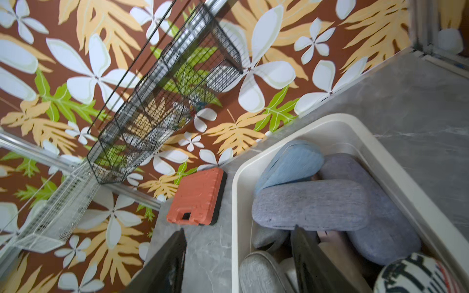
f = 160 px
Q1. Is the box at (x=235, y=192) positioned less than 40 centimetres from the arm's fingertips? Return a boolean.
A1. True

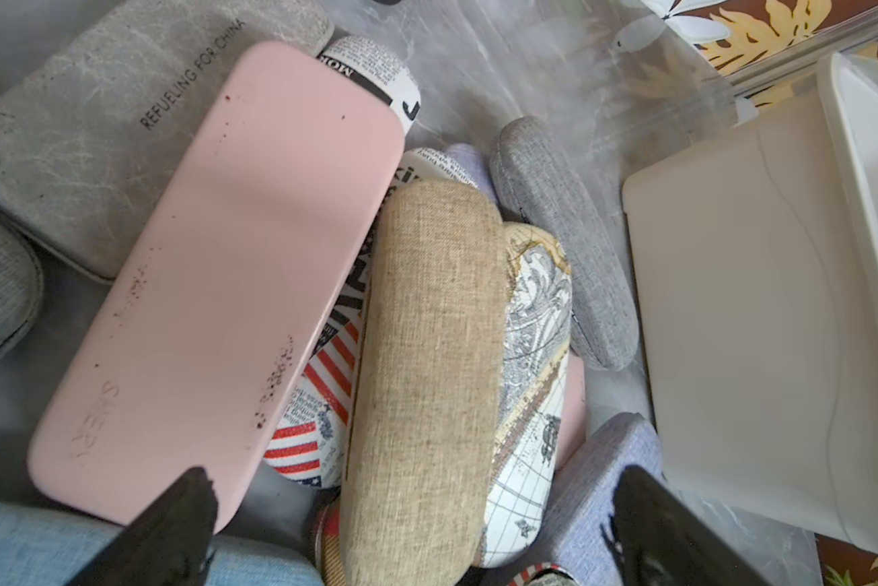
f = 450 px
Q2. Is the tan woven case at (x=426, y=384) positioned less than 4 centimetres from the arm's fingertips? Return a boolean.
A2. False

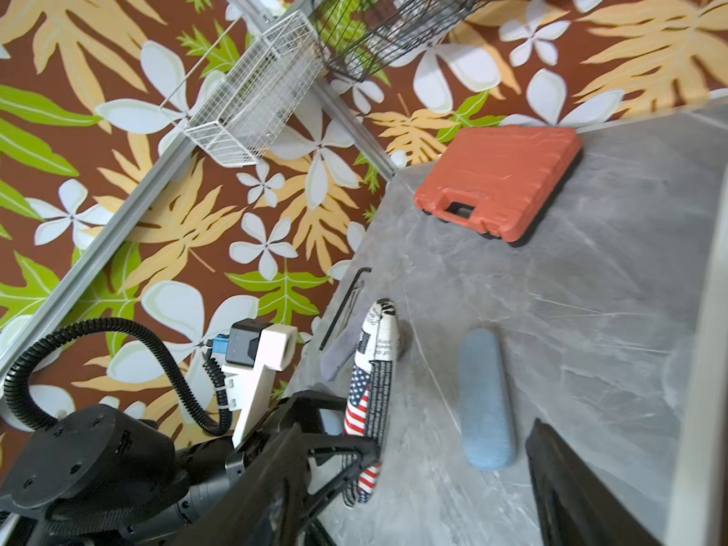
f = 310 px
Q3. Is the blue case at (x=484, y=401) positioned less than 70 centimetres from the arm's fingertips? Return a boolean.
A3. True

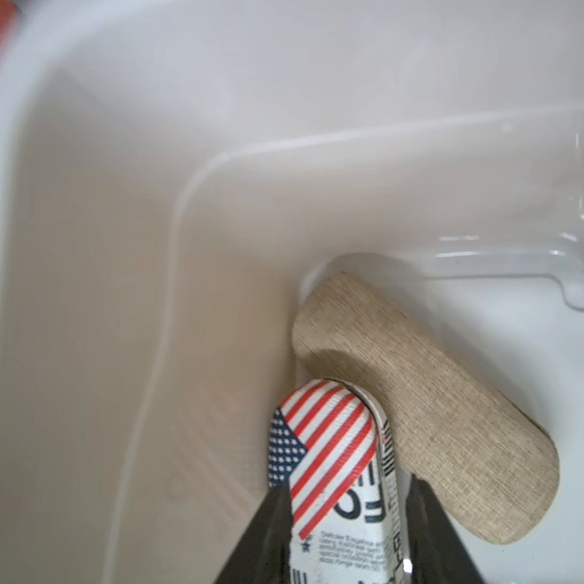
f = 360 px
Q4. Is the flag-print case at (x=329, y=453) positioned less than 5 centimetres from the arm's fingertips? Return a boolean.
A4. False

